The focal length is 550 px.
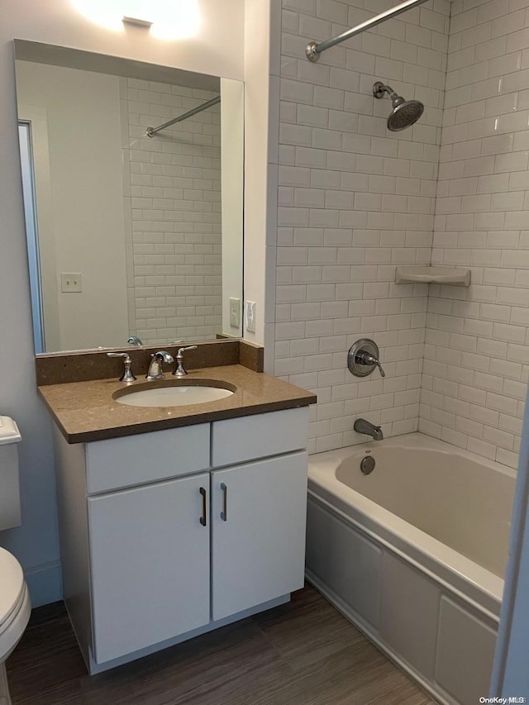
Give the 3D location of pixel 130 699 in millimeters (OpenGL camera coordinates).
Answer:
(-422, -1090, -1711)

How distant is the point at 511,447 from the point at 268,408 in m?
1.22

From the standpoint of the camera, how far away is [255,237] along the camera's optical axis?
2252 mm

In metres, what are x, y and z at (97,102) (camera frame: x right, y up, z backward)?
(-0.60, 0.91, -1.98)

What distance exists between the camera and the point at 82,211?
200cm

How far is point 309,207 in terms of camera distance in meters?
2.27

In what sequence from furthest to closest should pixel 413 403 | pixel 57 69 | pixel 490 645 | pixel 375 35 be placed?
pixel 413 403, pixel 375 35, pixel 57 69, pixel 490 645

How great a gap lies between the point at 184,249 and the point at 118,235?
29 centimetres

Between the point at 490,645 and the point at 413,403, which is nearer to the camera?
the point at 490,645

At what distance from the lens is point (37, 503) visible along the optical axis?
208 cm

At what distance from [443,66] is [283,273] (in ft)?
4.19

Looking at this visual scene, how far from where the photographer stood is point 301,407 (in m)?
1.93

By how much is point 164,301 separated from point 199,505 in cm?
86

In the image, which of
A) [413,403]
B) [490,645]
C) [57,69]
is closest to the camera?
[490,645]

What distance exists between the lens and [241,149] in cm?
226

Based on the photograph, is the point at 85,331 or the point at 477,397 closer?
the point at 85,331

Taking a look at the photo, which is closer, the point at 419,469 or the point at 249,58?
the point at 249,58

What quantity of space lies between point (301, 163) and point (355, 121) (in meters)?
0.34

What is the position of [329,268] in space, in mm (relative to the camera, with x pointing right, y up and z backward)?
(282, 367, -2373)

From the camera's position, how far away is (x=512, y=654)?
562mm

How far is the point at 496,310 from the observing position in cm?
238

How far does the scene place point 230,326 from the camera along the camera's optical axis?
239 centimetres

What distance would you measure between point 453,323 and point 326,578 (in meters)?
1.30
